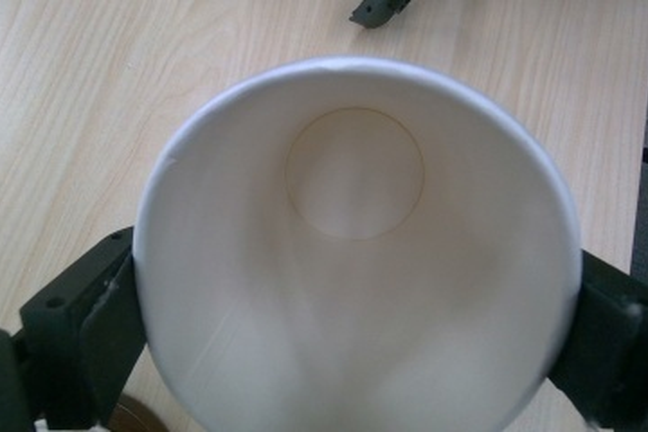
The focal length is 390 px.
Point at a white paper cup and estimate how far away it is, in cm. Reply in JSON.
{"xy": [359, 236], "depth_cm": 14.4}
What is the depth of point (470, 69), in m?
0.220
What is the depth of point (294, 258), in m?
0.124
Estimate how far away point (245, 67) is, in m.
0.218
